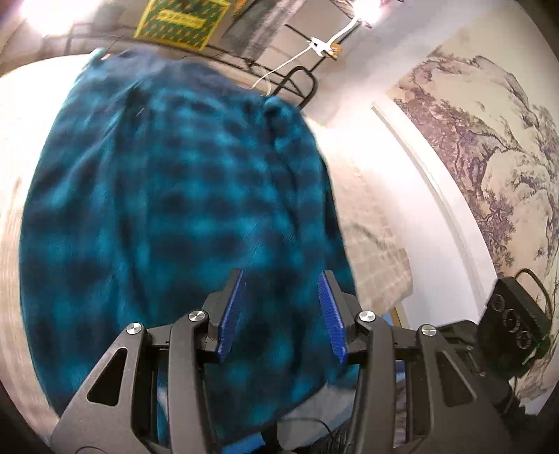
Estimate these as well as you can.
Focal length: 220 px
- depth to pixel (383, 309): 36.7 cm
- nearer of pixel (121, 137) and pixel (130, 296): Pixel (130, 296)
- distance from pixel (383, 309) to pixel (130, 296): 41.5 cm
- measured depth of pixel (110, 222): 13.7 cm
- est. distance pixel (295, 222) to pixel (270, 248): 6.2 cm
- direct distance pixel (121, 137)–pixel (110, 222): 10.5 cm
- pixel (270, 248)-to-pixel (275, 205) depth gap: 4.1 cm
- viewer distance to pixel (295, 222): 28.5 cm
